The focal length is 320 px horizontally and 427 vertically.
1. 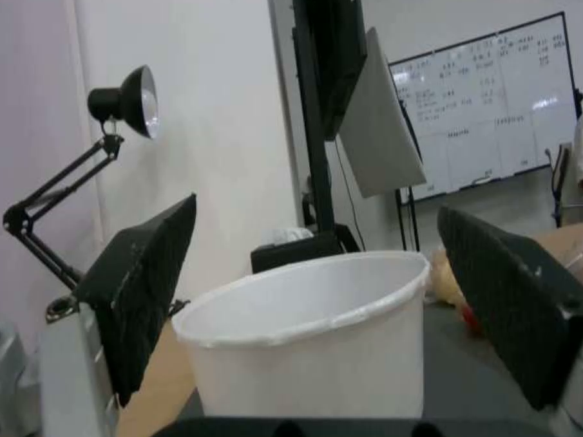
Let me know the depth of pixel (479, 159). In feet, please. about 8.9 feet
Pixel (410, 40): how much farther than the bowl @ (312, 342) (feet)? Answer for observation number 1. about 8.5 feet
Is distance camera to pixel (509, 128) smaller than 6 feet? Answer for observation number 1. no
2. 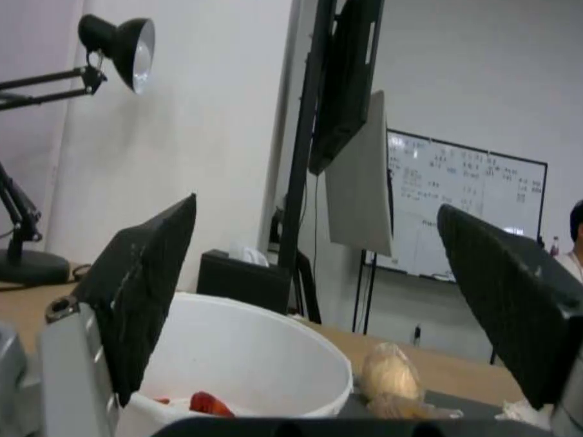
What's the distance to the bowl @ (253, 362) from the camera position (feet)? about 1.2 feet
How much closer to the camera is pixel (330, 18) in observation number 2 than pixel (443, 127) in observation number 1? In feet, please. 5.8 feet
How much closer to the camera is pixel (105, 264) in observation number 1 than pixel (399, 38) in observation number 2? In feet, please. 9.2 feet
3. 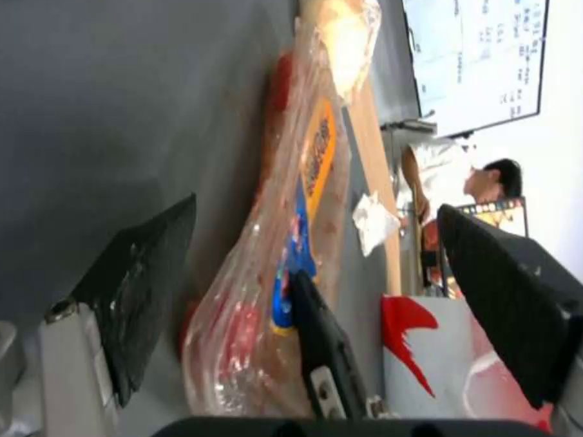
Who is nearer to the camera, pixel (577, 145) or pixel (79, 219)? pixel (79, 219)
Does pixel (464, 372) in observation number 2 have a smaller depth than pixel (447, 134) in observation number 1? yes
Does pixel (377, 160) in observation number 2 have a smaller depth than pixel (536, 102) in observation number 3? yes
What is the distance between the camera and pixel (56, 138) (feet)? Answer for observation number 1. about 2.7 feet
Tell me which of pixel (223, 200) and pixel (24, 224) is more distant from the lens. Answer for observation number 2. pixel (223, 200)
